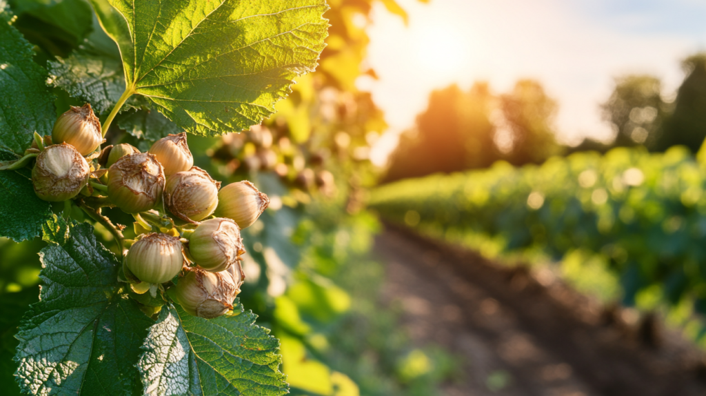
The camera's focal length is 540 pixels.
(1) Longest side of the hazelnut cluster at <156, 208> — how long? Measure in centimeters. Digits only.
Solution: 7.9
(2) how wide would u say the stem at <104, 223> is
Measure in centimeters. Digits only.
Solution: 0.3
(3) is the green leaf at <81, 325> over 3.9 cm wide
Solution: Yes.
(4) Hey, how wide's the fuzzy hazelnut husk at <209, 292>? Measure in centimeters. Digits only.
Solution: 2.2
